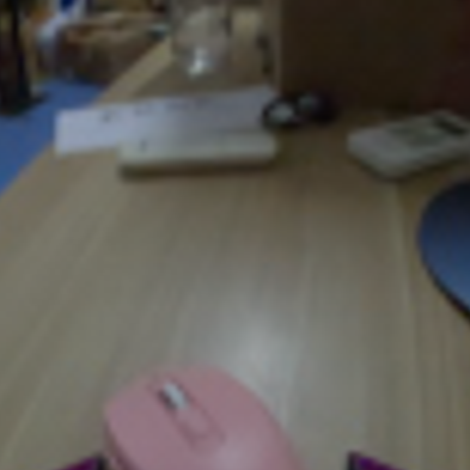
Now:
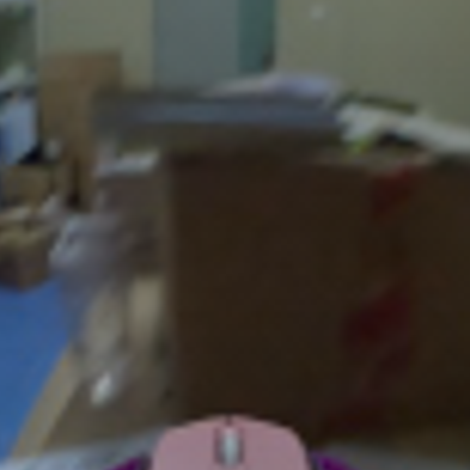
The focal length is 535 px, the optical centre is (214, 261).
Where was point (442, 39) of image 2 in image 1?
out of view
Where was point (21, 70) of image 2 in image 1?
out of view
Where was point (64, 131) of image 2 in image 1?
out of view
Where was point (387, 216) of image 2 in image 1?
out of view
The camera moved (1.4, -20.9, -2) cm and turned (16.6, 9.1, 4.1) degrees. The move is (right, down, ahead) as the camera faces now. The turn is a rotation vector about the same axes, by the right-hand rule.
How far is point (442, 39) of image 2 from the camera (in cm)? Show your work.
Same point in image 1: out of view, so can't triangulate
Estimated depth ≈ 347.4 cm
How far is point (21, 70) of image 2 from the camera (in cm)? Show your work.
Same point in image 1: out of view, so can't triangulate
Estimated depth ≈ 347.3 cm
